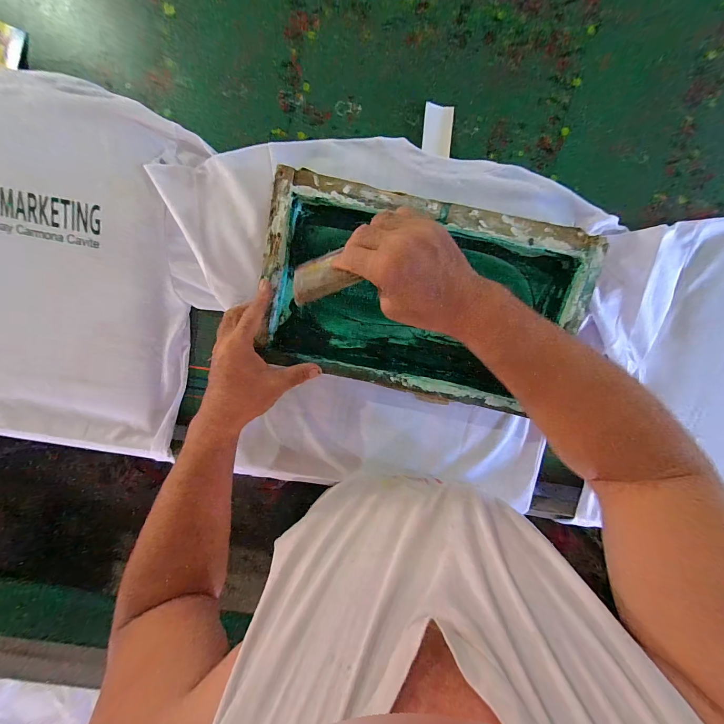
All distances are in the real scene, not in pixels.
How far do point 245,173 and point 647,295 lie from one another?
559 millimetres

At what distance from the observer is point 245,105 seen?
410 mm

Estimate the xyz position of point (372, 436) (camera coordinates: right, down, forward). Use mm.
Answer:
(16, 114, 472)

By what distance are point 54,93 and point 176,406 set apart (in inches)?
16.67

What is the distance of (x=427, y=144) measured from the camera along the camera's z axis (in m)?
0.398

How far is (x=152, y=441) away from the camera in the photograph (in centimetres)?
46.8

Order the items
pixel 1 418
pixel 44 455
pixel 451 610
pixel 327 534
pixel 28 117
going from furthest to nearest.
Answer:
pixel 44 455
pixel 1 418
pixel 28 117
pixel 327 534
pixel 451 610

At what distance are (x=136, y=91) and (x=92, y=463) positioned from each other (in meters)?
0.837

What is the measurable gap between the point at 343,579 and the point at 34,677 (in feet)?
2.745

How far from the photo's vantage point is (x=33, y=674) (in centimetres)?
61.1

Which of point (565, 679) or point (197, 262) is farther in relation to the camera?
point (197, 262)

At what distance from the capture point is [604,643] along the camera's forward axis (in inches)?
7.83

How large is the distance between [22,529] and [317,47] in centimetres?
110.3

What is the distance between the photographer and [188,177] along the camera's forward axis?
41.3 centimetres

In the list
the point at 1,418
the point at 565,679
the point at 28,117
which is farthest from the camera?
the point at 1,418

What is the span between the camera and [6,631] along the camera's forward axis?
62.0 centimetres

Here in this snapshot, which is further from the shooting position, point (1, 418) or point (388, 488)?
point (1, 418)

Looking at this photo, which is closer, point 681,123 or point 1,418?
point 681,123

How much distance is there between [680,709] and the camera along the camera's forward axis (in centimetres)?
16.2

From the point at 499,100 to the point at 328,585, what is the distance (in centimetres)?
58.6

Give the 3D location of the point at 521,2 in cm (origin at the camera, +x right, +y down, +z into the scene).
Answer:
(19.5, -44.1, 38.0)

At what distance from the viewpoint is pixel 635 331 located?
43.2 cm

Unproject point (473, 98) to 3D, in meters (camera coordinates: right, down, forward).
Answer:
(0.145, -0.342, 0.403)
